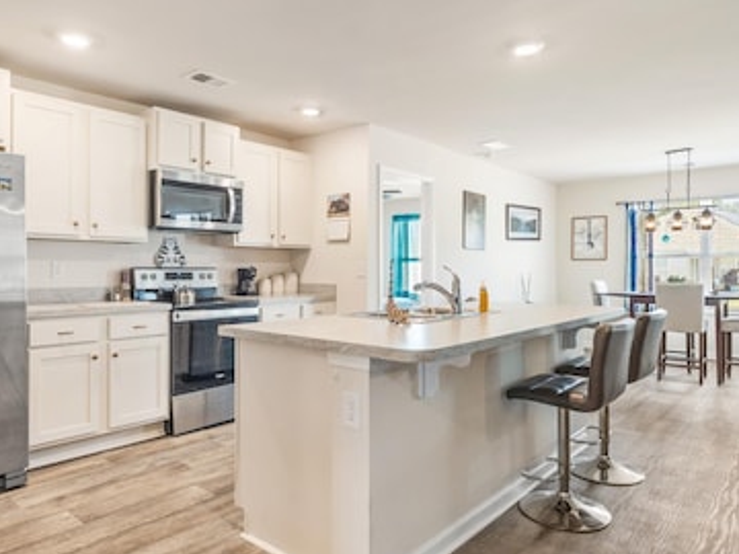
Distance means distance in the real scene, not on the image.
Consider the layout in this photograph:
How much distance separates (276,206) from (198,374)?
1657mm

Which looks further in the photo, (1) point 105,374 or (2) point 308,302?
(2) point 308,302

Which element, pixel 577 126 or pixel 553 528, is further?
pixel 577 126

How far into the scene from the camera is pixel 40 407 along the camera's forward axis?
3.09m

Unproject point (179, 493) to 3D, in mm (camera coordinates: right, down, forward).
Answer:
(-975, 1109, 2810)

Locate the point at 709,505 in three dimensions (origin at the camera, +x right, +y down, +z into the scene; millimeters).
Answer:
(1615, 1089, 2692)

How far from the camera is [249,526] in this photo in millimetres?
2345

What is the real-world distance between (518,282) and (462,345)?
548cm

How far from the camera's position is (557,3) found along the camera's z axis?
8.47 feet

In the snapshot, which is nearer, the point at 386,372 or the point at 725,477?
the point at 386,372

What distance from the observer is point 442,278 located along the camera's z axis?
18.6 ft

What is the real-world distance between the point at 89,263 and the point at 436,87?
2.71m

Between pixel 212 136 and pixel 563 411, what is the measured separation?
3152mm

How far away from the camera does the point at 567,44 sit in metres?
3.06

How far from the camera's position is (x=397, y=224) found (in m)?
9.04

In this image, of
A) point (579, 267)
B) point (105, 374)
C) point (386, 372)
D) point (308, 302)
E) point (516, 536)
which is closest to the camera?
point (386, 372)

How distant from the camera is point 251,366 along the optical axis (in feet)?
7.59

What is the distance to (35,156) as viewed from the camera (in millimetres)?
3320

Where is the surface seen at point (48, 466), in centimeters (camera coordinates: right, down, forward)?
(-188, 111, 318)

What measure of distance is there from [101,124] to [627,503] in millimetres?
3823

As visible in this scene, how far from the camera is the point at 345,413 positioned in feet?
6.36

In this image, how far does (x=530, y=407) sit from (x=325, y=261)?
2495 millimetres

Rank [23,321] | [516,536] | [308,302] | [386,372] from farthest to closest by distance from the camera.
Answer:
[308,302] → [23,321] → [516,536] → [386,372]
